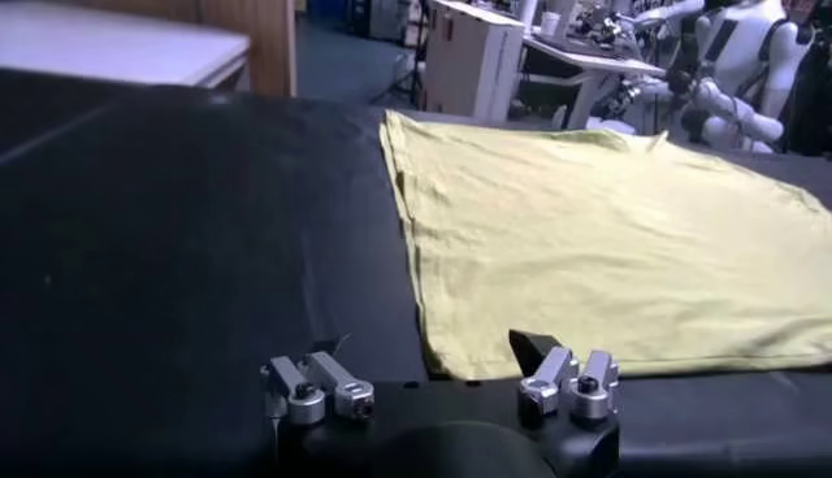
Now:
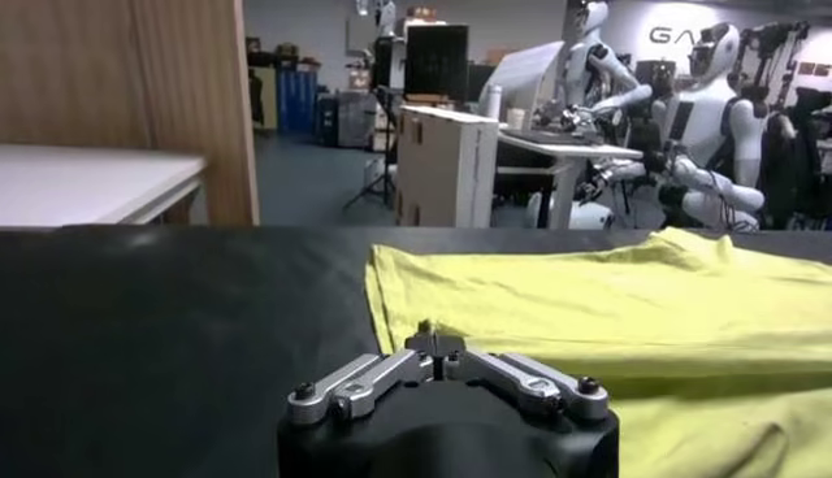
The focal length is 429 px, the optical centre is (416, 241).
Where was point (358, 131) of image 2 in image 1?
[390, 22]
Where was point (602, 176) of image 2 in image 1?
[629, 92]
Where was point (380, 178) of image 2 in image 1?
[408, 75]
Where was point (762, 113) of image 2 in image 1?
[806, 40]
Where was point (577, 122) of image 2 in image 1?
[617, 33]
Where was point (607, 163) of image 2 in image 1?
[637, 79]
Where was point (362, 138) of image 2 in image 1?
[394, 30]
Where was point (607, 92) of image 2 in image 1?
[657, 2]
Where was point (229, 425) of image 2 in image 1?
[300, 207]
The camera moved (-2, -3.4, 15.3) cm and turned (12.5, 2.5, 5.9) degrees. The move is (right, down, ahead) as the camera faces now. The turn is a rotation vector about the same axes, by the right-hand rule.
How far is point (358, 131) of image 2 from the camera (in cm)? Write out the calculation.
Match in image 1: (390, 22)
Lens distortion: small
Without the rotation = (390, 22) rotated by (-12.5, -2.5, -5.9) degrees = (358, 133)
Disparity in y = 133 - 131 = 2 px, too small to triangulate
Estimated depth ≈ 578.4 cm
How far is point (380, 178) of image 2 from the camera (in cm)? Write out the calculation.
Match in image 1: (408, 75)
Lens distortion: small
Without the rotation = (408, 75) rotated by (-12.5, -2.5, -5.9) degrees = (379, 178)
Disparity in x = 379 - 380 = -1 px, too small to triangulate
Estimated depth ≈ 369.2 cm
